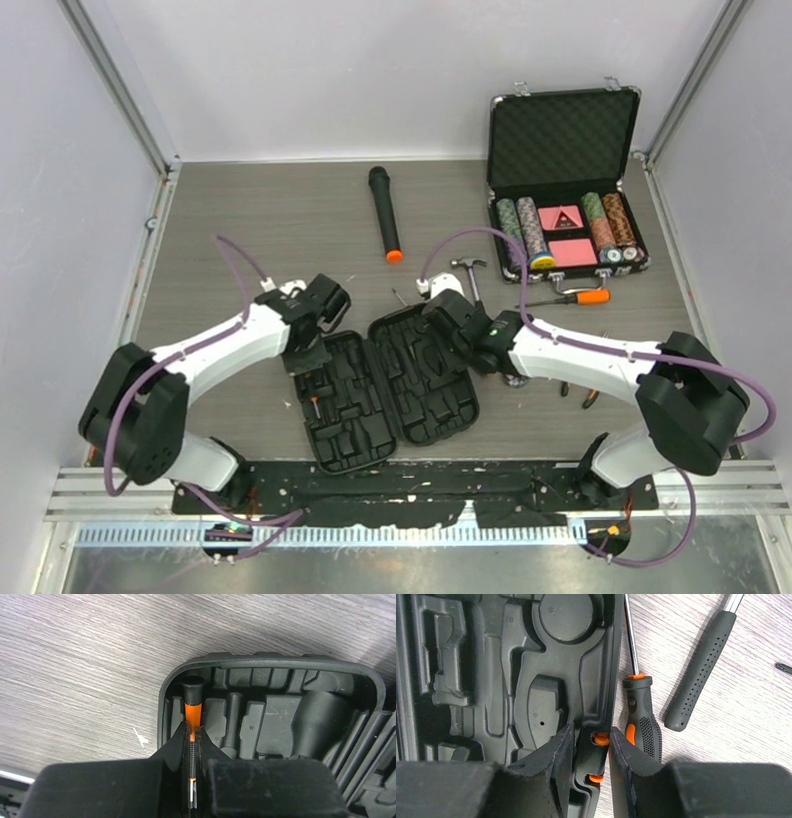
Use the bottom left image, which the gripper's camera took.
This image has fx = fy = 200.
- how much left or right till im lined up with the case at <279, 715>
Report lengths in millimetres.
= 65 right
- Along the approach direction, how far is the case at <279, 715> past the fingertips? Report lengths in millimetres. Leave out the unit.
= 10
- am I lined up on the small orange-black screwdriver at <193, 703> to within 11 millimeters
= no
